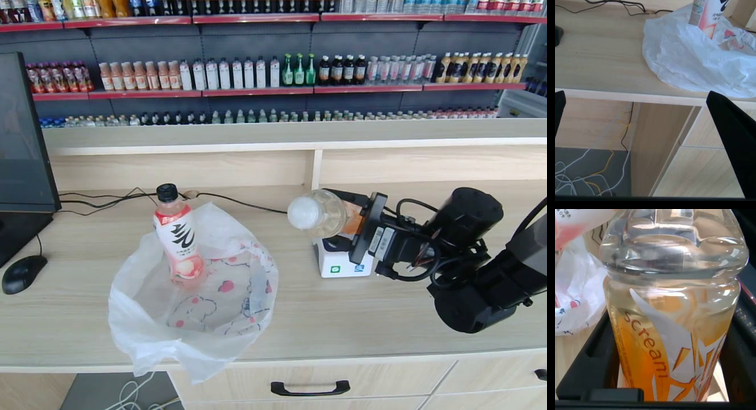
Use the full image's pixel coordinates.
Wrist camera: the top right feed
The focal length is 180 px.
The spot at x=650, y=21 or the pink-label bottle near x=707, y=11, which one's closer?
pink-label bottle near x=707, y=11
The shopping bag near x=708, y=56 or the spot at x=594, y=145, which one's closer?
shopping bag near x=708, y=56
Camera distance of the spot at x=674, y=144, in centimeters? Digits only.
47.5
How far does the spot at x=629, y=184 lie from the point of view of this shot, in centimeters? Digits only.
110.8
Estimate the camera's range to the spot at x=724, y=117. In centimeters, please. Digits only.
11.7
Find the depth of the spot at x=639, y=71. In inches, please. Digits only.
14.5
